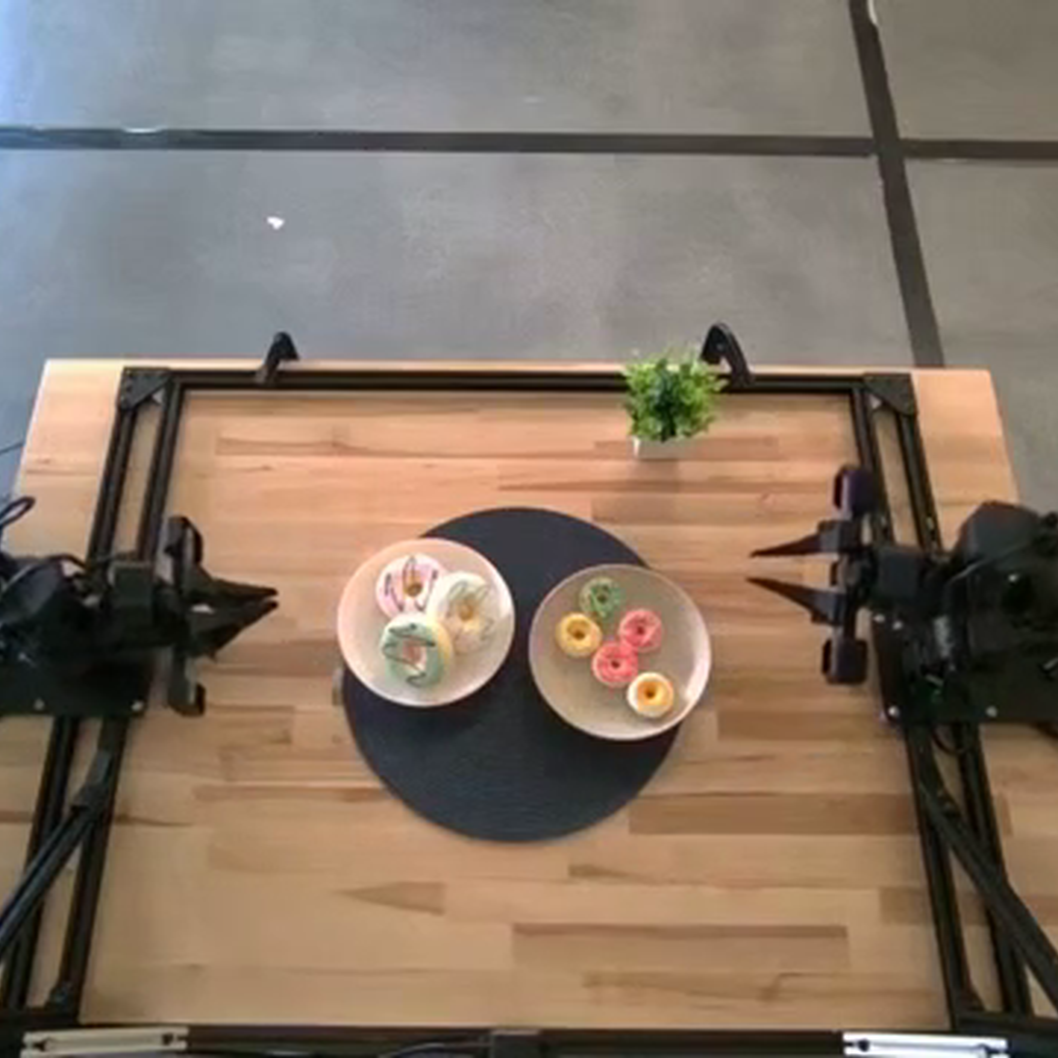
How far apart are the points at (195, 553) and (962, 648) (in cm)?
74.5
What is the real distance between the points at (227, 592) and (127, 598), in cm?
9.4
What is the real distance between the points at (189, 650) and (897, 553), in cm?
60.0
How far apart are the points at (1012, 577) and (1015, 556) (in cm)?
2.3
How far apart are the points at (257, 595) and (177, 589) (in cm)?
7.2
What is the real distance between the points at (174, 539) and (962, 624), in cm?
75.3
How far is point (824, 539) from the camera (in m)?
0.803
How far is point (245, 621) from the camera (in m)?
0.840
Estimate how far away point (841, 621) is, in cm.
81.0
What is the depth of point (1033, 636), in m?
0.902
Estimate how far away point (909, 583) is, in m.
0.736
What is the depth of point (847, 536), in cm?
80.2
